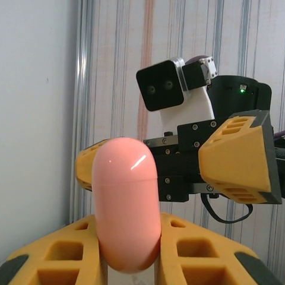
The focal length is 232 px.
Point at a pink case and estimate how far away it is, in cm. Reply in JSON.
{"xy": [125, 202], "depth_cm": 6.5}
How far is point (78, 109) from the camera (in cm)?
88.3
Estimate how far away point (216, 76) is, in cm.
25.6
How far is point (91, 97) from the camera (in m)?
0.877
